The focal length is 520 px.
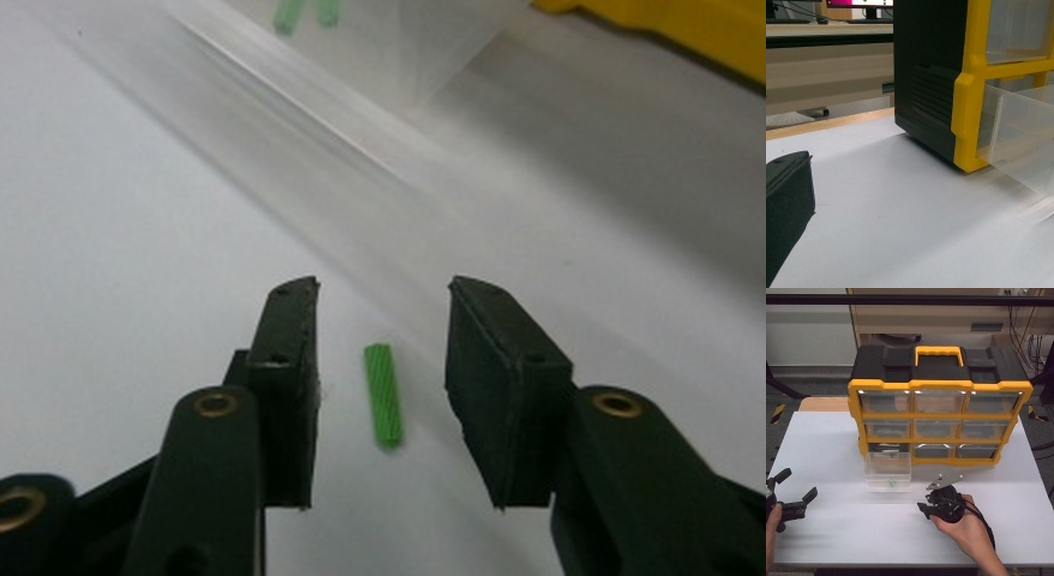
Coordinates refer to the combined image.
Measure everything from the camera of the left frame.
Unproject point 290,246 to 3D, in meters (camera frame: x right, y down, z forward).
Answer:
(-0.027, -0.012, 0.151)

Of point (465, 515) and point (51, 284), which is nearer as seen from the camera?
point (465, 515)

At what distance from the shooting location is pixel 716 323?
5.50 inches

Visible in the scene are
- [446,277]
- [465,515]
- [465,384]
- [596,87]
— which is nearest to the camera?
[465,384]

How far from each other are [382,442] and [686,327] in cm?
8.3

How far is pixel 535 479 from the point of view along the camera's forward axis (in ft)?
0.255

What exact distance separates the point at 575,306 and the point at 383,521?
0.242 feet

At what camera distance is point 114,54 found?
0.602 feet

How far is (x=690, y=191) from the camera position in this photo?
15.6 centimetres

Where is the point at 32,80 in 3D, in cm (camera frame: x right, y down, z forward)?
(-12.9, -7.6, 18.0)

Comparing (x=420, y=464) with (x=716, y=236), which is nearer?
(x=420, y=464)

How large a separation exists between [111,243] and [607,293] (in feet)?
0.470

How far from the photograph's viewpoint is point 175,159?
0.164m

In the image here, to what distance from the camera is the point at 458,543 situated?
0.392 feet

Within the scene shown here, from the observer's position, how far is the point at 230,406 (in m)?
0.068

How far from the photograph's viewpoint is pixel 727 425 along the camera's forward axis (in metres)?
0.129

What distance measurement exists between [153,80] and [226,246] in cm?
7.5
